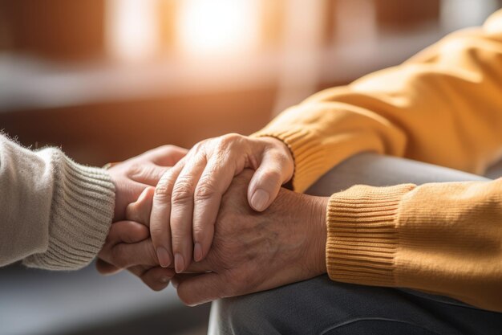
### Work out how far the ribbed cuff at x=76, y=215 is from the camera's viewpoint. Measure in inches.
About 33.0in from the camera.

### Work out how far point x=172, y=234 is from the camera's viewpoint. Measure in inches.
About 32.7in from the camera.

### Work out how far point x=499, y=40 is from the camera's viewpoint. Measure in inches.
About 43.5in from the camera.

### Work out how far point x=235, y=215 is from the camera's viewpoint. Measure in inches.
About 32.9in from the camera.

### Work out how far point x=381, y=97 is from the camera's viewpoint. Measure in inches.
About 38.9in from the camera.

